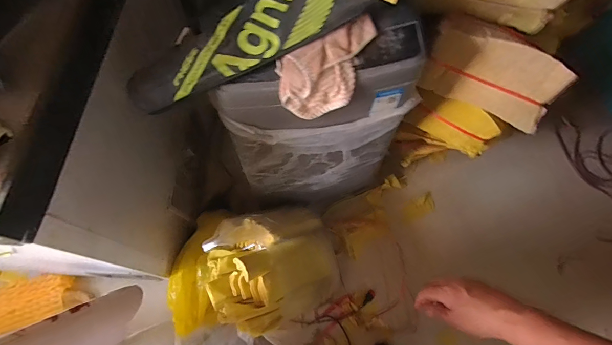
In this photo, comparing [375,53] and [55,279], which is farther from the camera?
[55,279]

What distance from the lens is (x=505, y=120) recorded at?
3.126 ft

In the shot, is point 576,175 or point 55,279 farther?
point 576,175

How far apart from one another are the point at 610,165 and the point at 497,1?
135.1cm

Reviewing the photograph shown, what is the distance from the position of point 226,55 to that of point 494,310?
0.618m

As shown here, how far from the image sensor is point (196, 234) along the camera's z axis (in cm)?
127.5

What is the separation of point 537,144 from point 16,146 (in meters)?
1.877

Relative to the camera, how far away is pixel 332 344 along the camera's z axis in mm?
1228

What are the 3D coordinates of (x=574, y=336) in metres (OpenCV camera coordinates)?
(0.302, 0.184, 0.369)

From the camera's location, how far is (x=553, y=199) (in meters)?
1.531

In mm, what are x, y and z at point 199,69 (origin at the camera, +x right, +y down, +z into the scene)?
(-205, -199, 659)

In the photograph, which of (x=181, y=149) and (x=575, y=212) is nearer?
(x=181, y=149)

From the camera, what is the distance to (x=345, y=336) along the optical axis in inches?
48.79

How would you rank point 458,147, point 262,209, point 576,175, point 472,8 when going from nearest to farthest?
point 472,8
point 458,147
point 262,209
point 576,175

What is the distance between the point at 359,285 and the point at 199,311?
0.612 m

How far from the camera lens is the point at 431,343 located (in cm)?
125.1

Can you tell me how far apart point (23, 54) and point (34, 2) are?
104mm

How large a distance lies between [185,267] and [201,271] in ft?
0.176

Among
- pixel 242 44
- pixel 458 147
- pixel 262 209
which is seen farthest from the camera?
pixel 262 209

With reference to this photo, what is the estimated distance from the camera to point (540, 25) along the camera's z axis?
89.9cm

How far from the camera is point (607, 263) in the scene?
1.329 meters

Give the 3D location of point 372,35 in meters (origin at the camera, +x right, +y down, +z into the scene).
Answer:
(0.139, -0.287, 0.709)

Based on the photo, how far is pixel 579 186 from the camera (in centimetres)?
151.4
